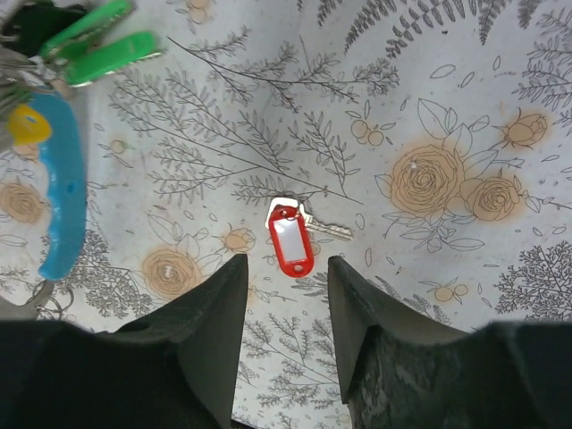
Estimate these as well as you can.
<question>Suppose the picture is reflected across a vertical line. Would the yellow tag at (25, 125) then sit to the left or right of the red tag at (290, 240)?</question>
<answer>right</answer>
<question>Would nudging the red tag at (290, 240) leftward in the camera's view give it more room from the yellow tag at (25, 125)?</question>
<answer>no</answer>
<question>Suppose you list the objects from nearest to farthest relative to the camera. Is the red tag at (290, 240) listed earlier than the yellow tag at (25, 125)?</question>
<answer>no</answer>
<question>If the two objects were slid sideways until they lined up along the camera's line of sight, which would be blocked from view, the yellow tag at (25, 125) or the red tag at (290, 240)?</question>
<answer>the red tag</answer>
